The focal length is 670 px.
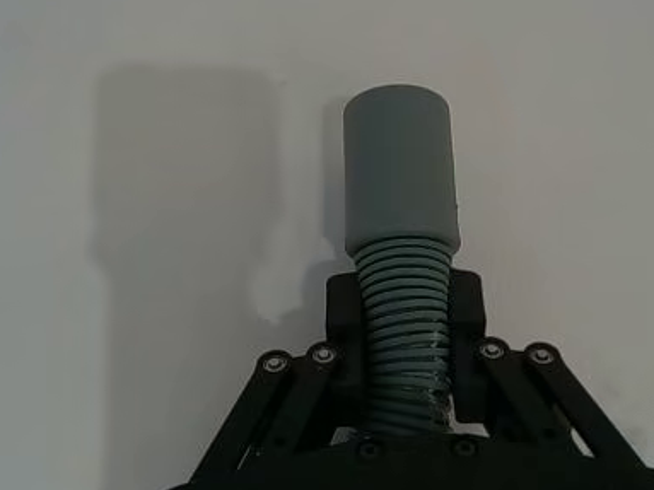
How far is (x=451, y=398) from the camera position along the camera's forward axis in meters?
0.156

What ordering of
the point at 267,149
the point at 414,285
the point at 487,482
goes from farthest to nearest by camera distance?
1. the point at 267,149
2. the point at 414,285
3. the point at 487,482

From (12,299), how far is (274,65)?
0.101 meters

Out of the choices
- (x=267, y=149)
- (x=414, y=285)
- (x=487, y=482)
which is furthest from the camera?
(x=267, y=149)

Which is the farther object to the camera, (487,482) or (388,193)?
(388,193)

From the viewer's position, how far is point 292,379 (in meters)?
0.153

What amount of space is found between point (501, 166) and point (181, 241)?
0.101m

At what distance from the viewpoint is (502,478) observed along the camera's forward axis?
108 mm

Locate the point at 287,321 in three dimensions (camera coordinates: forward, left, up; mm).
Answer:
(188, 10, -21)

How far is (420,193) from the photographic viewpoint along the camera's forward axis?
0.556ft

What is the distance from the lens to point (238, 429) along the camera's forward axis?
139 mm

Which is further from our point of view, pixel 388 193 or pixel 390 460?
pixel 388 193

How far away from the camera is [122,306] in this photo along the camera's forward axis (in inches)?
7.23

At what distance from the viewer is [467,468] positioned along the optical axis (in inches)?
4.33

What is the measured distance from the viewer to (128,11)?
213 mm

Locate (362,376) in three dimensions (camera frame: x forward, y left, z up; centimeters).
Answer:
(15.3, -0.8, -3.0)

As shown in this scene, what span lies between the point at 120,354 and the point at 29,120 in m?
0.074

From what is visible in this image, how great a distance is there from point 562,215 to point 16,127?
6.52 inches

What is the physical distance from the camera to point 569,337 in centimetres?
19.7

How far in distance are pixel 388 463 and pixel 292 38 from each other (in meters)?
0.150

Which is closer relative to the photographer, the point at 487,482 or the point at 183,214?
the point at 487,482

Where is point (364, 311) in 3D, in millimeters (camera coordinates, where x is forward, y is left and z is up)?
(165, -9, -16)

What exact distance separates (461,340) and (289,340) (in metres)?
0.051
